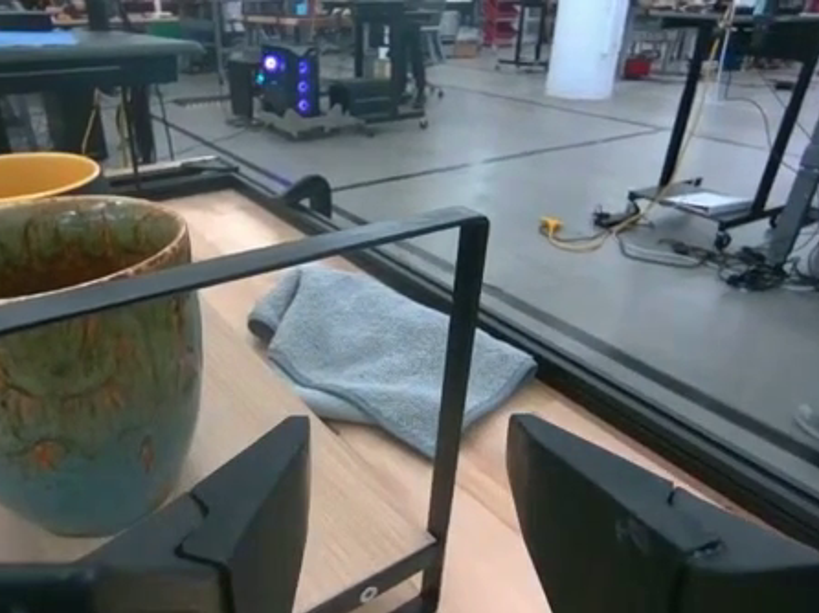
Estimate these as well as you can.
The lateral move that lines the hand up with the grey-blue cloth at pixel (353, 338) is 11 millimetres left.
Along where the gripper points, the separation between its tips and the grey-blue cloth is 305 millimetres.
